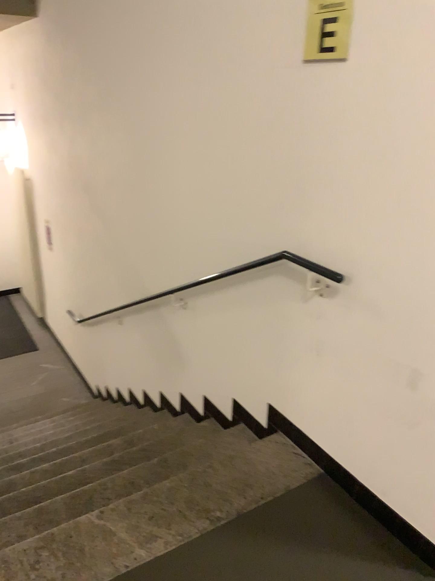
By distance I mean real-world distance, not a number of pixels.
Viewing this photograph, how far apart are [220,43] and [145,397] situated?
2562 millimetres

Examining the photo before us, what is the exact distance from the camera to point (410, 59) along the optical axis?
4.53ft

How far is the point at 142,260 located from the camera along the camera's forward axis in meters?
3.39

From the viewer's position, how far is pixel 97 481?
2213 mm

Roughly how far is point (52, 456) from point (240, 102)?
224cm

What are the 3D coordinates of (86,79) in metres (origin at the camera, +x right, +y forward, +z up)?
(-0.99, 3.64, 1.54)

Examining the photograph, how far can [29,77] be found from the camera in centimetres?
463

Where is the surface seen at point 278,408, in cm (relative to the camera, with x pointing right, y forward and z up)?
(29, 226, -58)

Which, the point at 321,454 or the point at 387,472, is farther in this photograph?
the point at 321,454

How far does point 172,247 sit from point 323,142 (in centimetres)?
141

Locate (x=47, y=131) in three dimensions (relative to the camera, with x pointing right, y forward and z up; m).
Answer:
(-1.58, 4.50, 1.42)

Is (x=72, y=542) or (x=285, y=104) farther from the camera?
(x=285, y=104)

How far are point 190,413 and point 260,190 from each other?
1.59 m

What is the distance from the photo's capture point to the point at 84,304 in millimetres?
4477

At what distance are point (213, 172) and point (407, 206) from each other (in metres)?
1.16

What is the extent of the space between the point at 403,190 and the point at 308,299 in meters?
0.63

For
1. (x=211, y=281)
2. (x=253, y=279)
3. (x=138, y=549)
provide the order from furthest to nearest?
1. (x=211, y=281)
2. (x=253, y=279)
3. (x=138, y=549)

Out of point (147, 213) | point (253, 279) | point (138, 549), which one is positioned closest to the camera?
point (138, 549)

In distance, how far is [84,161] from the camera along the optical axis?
3.86m

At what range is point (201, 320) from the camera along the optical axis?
2781 millimetres

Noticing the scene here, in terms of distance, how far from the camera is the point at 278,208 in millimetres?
2023

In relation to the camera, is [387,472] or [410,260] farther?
[387,472]

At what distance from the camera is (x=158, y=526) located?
5.74 feet
